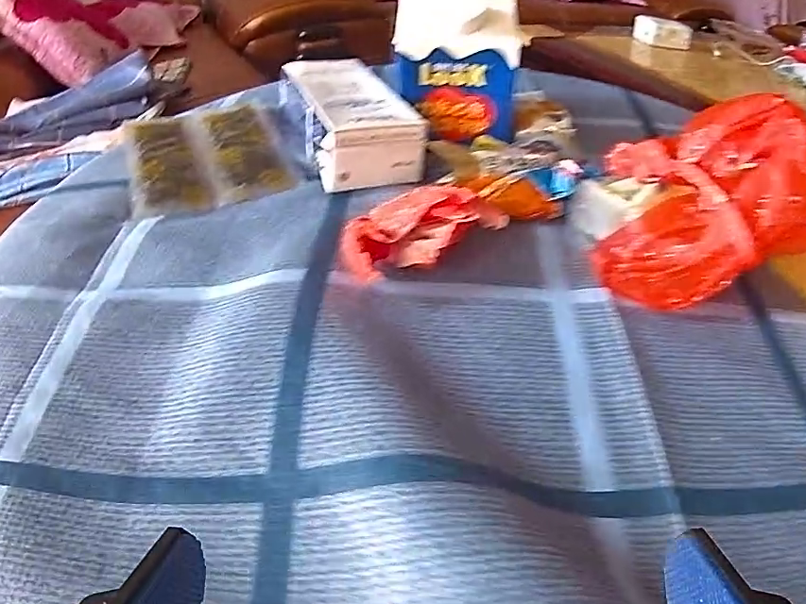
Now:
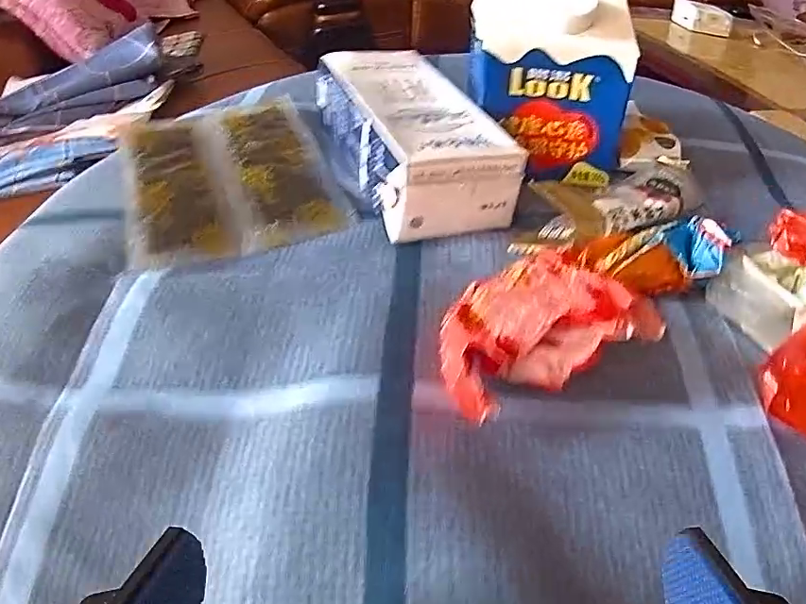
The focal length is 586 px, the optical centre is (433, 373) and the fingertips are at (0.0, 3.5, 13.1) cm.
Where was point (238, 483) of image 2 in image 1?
[201, 335]
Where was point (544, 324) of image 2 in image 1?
[413, 218]
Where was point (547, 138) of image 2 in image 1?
[453, 117]
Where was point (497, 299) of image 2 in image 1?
[386, 210]
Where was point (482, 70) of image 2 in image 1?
[398, 68]
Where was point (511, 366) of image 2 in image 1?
[396, 252]
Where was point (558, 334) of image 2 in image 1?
[430, 229]
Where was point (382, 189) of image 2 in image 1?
[320, 154]
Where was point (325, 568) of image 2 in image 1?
[254, 375]
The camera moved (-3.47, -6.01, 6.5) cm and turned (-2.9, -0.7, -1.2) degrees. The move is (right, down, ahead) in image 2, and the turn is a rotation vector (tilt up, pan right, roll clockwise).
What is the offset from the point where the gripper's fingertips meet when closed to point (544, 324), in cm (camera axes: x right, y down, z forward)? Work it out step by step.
In image 1: (413, 218)
Lens distortion: small
With the camera's turn undone = (413, 218) rotated by (2.9, 0.7, 1.2) degrees = (424, 186)
Shift in y = 186 - 324 = -138 px
Pixels from centre = 186 - 373 = -187 px
Depth = (focal length * move down - pixels from centre * move ahead) / shift = (586 * (-6.01) - (-187) * 6.5) / (-138) = (-3521.86 - (-1215.5)) / (-138) = -2306.36 / (-138) = 16.7 cm
Right of the camera = (x - centre x) * depth / focal length = (544 - 433) * 16.7 / 586 = 3.2 cm
Down from the camera = (y - centre y) * depth / focal length = (324 - 373) * 16.7 / 586 = -1.4 cm
Offset = (right, down, depth) - fingertips = (3.2, -1.4, 16.7) - (0.0, 3.5, 13.1) = (3.2, -4.9, 3.6) cm
Is that point where the fingertips would close? no
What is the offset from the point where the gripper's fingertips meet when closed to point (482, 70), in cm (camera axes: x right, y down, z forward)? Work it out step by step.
In image 1: (398, 68)
Lens distortion: too large to triangulate
Estimated depth ~ 23.6 cm
Right of the camera ~ 2.2 cm
Down from the camera ~ -13.6 cm
Offset = (right, down, depth) - fingertips = (2.2, -13.6, 23.6) - (0.0, 3.5, 13.1) = (2.2, -17.1, 10.5) cm
Is that point where the fingertips would close? no
